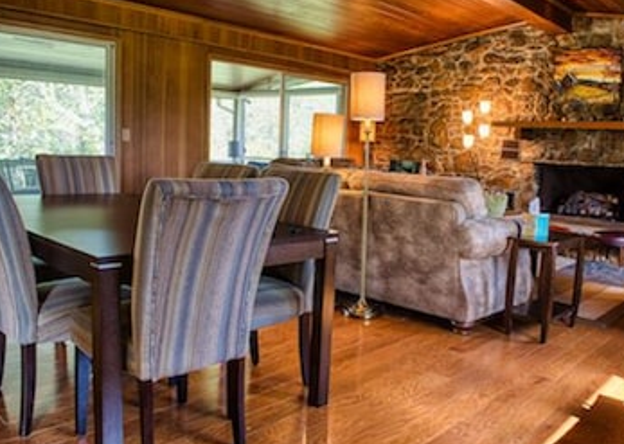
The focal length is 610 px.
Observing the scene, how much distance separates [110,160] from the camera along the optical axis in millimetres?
4161

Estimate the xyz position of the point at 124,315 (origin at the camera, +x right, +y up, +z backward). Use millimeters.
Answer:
(-641, -328, -2227)

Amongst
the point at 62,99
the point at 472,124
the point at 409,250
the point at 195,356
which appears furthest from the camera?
the point at 472,124

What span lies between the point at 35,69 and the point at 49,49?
0.73ft

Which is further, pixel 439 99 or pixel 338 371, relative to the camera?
pixel 439 99

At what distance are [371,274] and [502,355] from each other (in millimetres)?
1121

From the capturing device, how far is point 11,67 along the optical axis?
5.66 metres

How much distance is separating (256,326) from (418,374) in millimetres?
952

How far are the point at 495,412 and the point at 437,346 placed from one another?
2.86 ft

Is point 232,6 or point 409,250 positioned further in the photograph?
point 232,6

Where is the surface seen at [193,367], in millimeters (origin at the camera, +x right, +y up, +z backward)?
(-388, -490, -2108)

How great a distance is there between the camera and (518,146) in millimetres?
7419

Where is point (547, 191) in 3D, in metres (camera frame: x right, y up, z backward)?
(2.96, 0.39, -7.30)

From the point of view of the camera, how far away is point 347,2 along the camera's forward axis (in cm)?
636

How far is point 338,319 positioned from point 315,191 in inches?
52.5

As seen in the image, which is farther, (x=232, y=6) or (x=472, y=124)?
(x=472, y=124)

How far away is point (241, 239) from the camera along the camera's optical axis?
2041 mm

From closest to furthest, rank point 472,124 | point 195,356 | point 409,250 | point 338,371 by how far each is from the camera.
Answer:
point 195,356
point 338,371
point 409,250
point 472,124

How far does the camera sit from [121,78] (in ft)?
20.3

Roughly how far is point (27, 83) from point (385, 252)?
3754mm

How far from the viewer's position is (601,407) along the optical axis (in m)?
2.62

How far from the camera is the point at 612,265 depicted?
5744 mm

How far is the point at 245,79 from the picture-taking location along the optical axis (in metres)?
7.60
